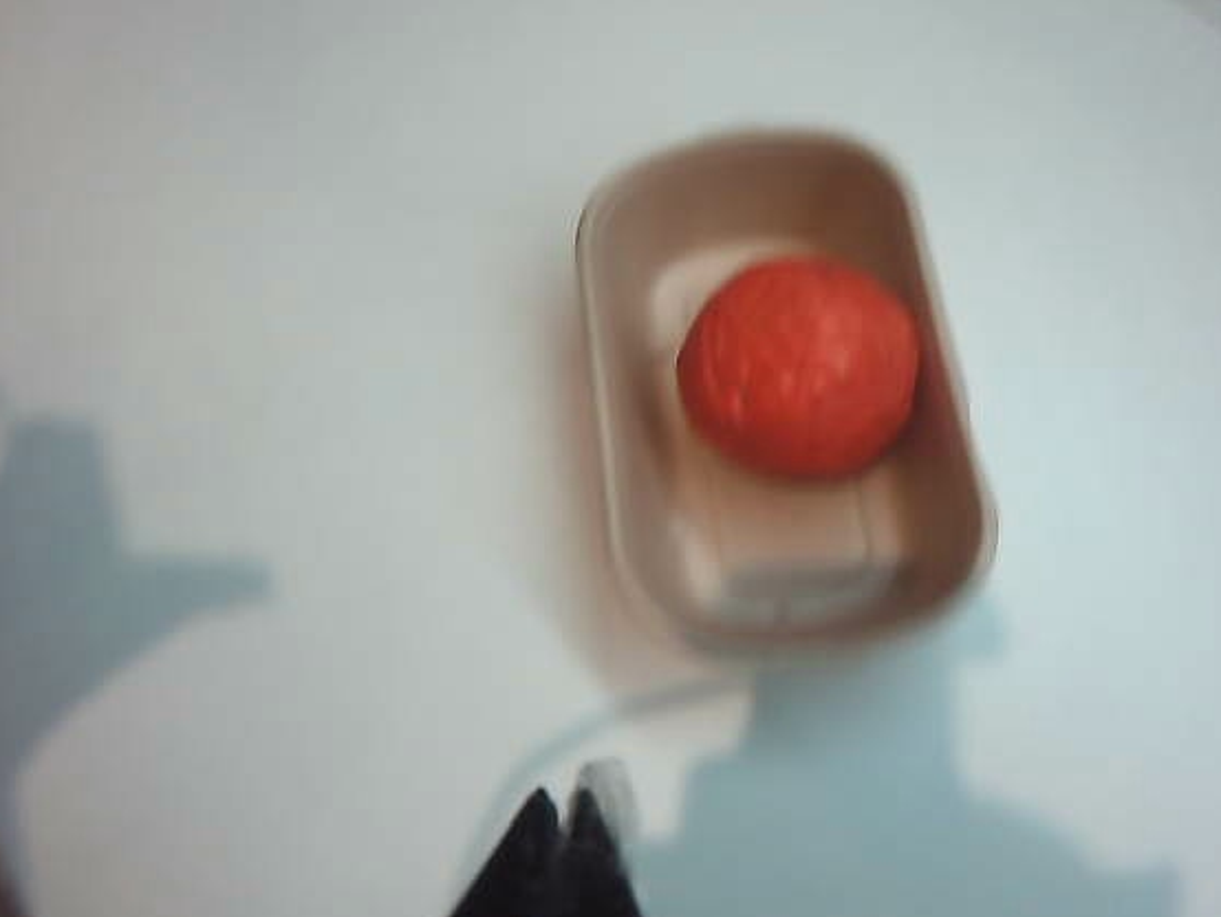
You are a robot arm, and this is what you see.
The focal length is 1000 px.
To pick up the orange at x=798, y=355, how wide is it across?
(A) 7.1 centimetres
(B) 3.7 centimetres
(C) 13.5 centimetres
A
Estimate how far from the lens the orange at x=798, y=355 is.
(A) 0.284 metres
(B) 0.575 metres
A
